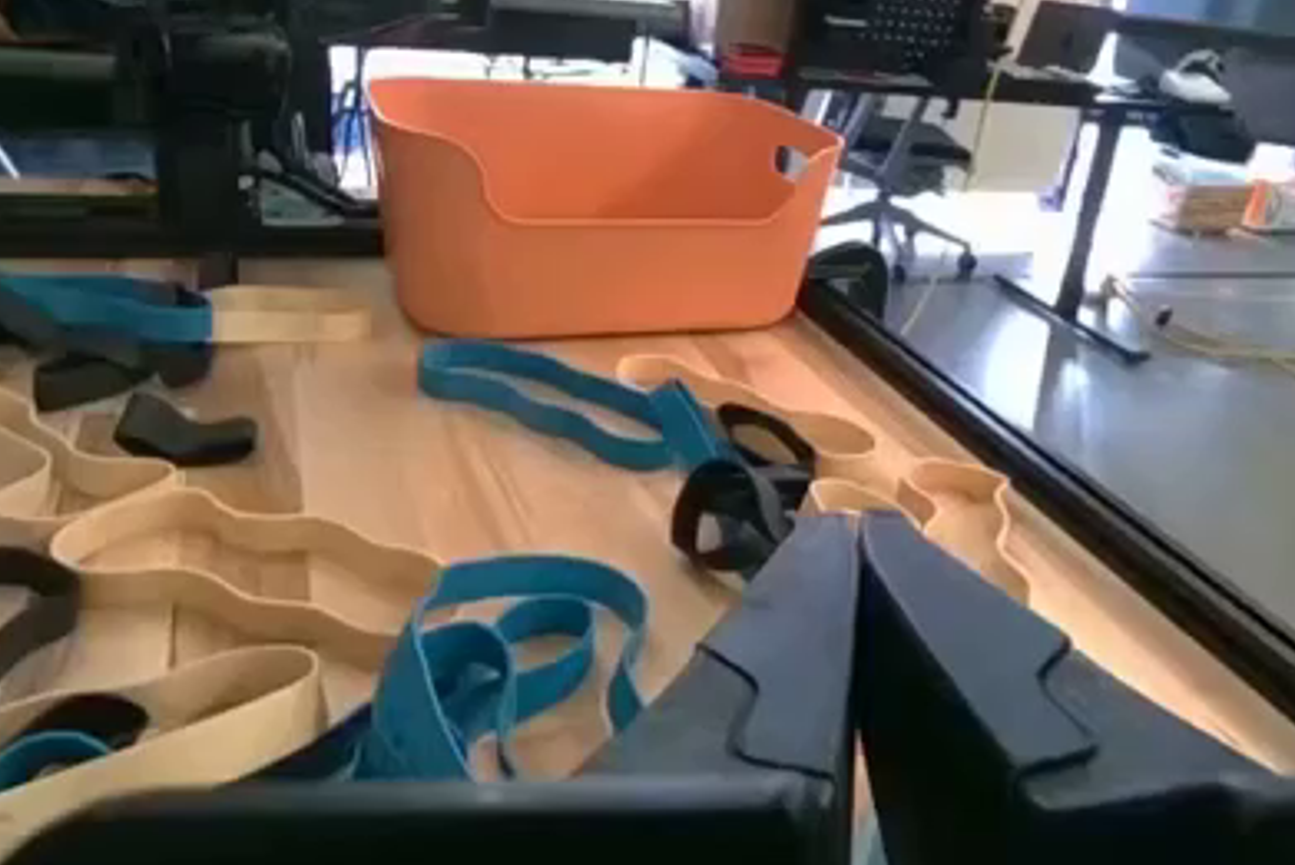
What depth does the camera see the orange basket at? -> 0.588 meters.
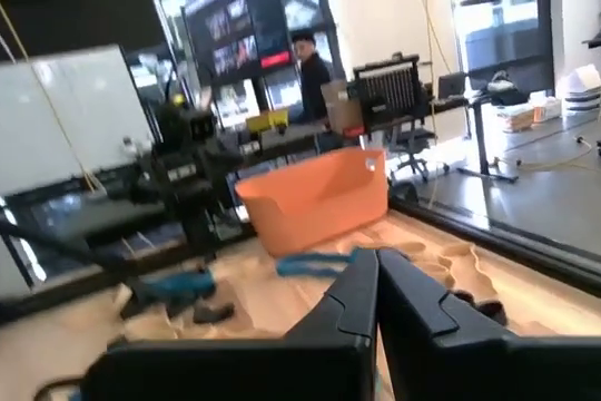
What depth does the camera see the orange basket at? -> 0.634 meters.
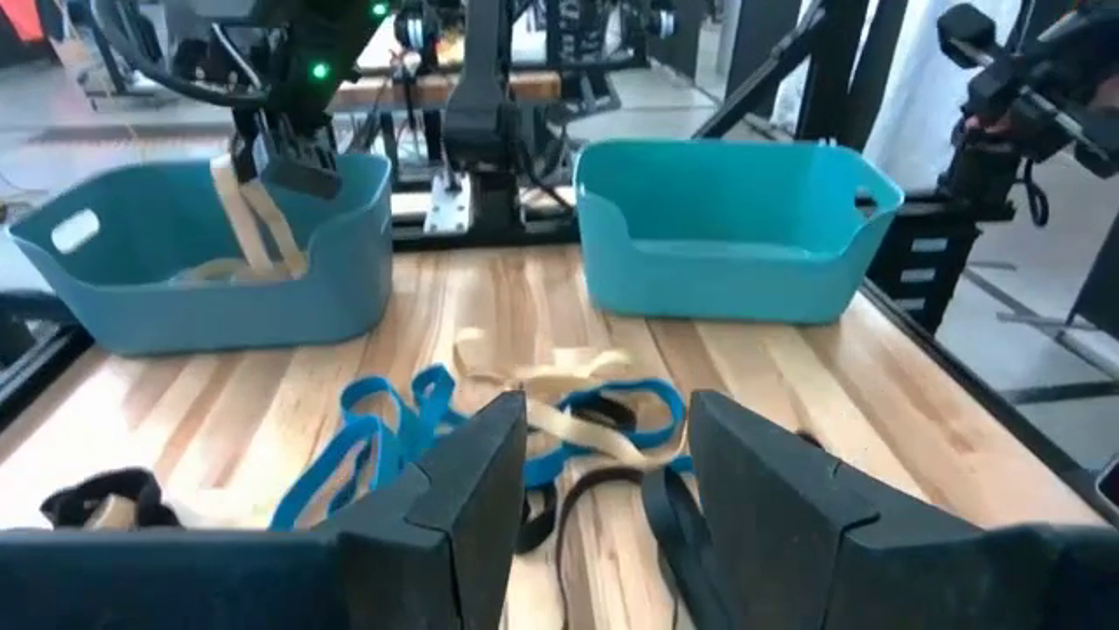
What depth does the camera see the teal basket near (728, 235) at? -> 0.658 meters.
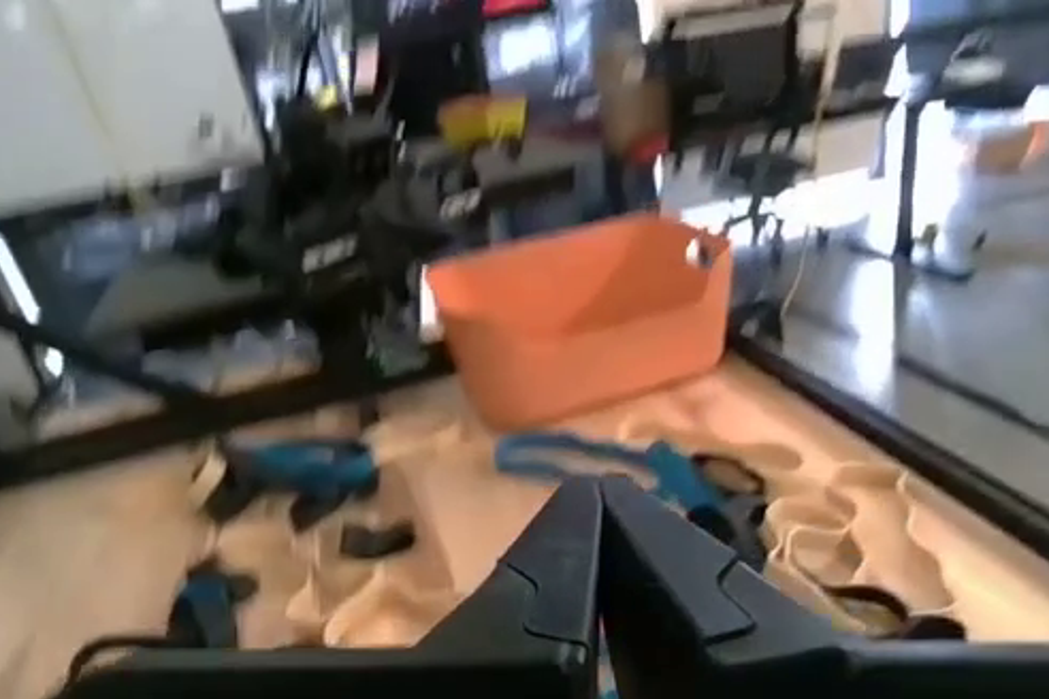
What depth does the camera see the orange basket near (583, 312) at? -> 0.766 meters.
